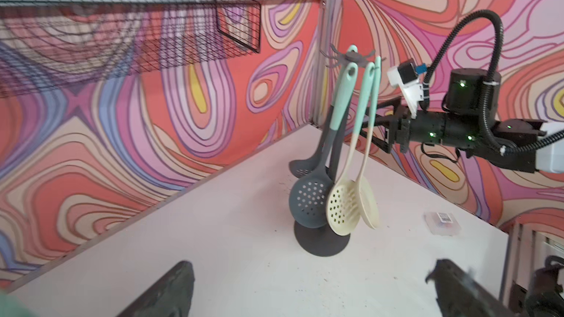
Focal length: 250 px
Prompt: How far ahead, along the approach direction, is the teal handle at (347, 80) from the gripper fingers (cm)?
Response: ~29 cm.

Prompt: What lateral offset do the fingertips have to make up to be aligned with the teal handle at (347, 80) (cm)?
Response: 5 cm to the right.

